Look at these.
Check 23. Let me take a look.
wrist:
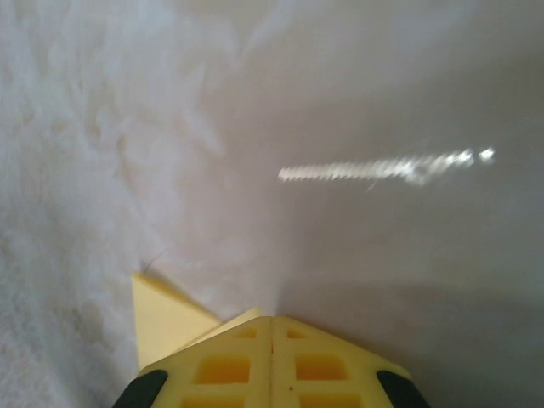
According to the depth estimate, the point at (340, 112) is 7.4 cm from the camera.
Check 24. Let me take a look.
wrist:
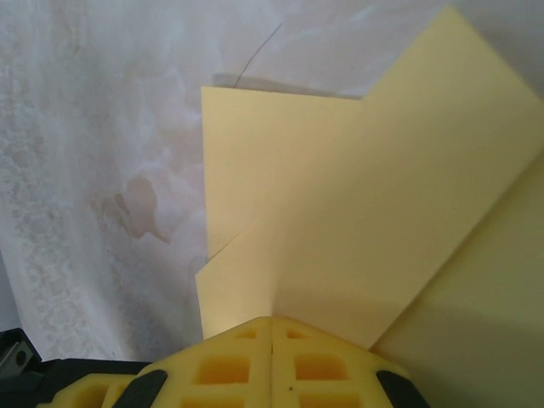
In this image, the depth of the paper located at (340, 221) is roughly 7.1 cm.
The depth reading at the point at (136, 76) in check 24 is 11.6 cm.
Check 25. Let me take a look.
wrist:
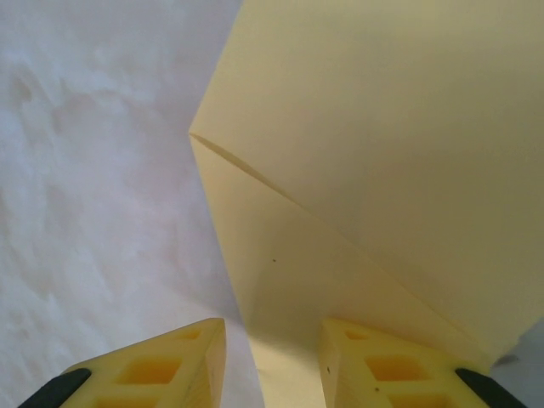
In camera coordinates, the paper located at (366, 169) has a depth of 7.8 cm.
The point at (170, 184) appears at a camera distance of 10.7 cm.
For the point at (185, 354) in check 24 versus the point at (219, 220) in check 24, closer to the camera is the point at (185, 354) in check 24.
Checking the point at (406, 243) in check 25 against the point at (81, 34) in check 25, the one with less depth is the point at (406, 243) in check 25.
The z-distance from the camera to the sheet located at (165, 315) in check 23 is 13.3 cm.
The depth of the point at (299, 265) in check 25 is 9.0 cm.
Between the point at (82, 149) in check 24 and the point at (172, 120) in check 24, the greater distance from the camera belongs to the point at (82, 149) in check 24.
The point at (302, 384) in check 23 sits 5.9 cm from the camera.
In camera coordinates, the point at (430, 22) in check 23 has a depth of 6.0 cm.
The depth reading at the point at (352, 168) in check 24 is 6.7 cm.
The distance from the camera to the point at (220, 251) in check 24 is 10.3 cm.
